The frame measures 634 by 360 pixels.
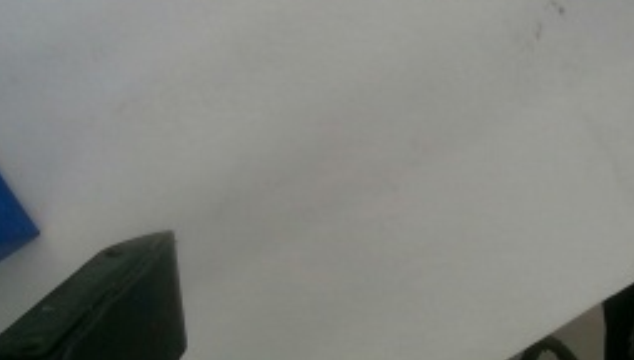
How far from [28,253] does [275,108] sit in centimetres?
10.9

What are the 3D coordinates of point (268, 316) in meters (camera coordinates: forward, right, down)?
(0.218, -0.020, 0.055)

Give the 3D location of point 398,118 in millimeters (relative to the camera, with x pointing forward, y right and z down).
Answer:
(221, 33, -25)

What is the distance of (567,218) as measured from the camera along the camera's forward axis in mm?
228

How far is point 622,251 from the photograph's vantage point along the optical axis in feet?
0.754

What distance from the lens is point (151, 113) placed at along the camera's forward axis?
214 mm

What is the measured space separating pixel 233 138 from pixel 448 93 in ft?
0.291

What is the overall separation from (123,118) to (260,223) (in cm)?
6.5

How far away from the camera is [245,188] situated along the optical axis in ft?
0.712

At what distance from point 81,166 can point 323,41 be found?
10.5 centimetres

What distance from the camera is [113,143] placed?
0.213 metres

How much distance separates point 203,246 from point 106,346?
144 millimetres

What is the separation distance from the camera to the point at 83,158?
0.212m

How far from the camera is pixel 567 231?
228 mm

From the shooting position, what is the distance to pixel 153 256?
0.296 feet

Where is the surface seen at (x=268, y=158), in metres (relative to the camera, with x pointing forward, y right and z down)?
(0.218, -0.019, -0.008)

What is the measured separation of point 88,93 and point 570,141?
0.195m

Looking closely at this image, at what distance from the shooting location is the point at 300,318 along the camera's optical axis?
21.9cm
